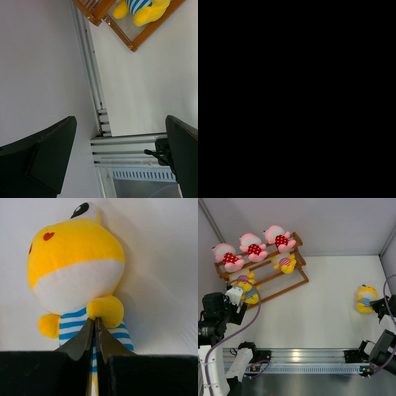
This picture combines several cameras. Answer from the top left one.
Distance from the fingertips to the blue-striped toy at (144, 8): 11 inches.
